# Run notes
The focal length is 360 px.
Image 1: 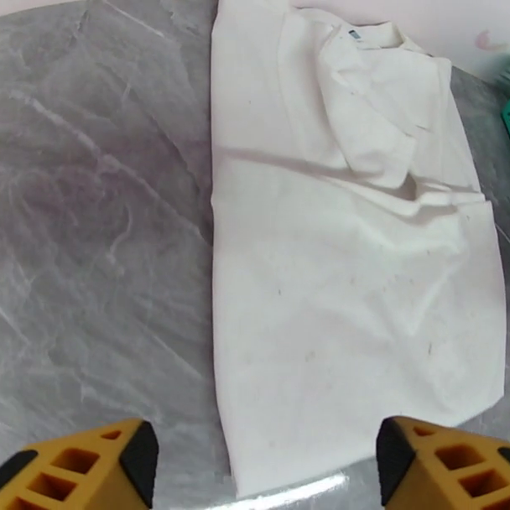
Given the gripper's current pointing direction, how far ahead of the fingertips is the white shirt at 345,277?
0.160 m in the pointing direction.
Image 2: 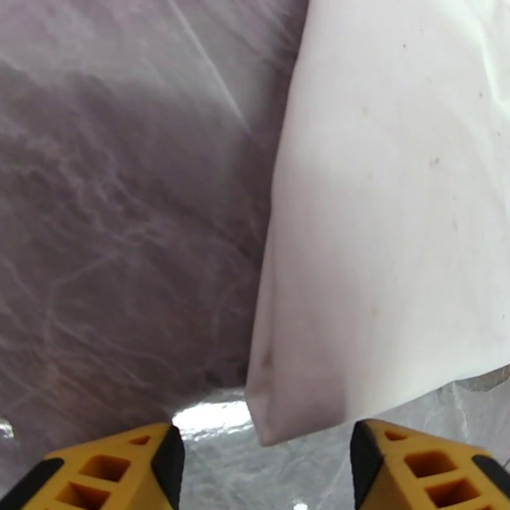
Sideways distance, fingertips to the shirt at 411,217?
0.044 m to the right.
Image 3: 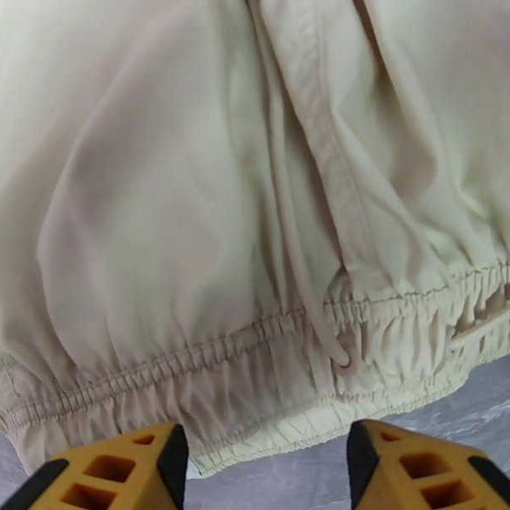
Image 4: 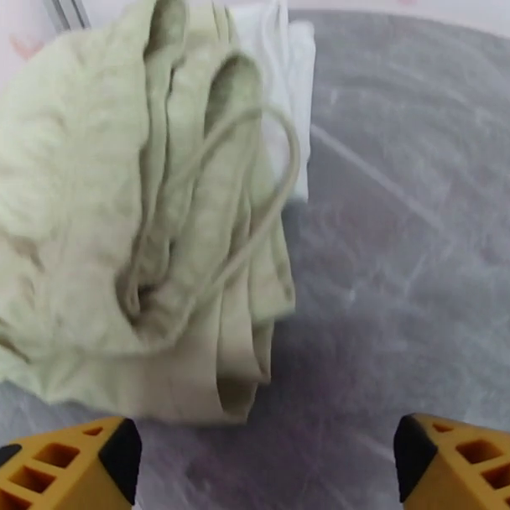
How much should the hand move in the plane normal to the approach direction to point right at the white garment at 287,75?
Correction is 0.013 m to the right and 0.100 m up.
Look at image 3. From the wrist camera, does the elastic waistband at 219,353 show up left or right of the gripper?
Left, as far as I can tell.
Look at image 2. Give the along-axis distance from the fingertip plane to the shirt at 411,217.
Approx. 0.043 m.
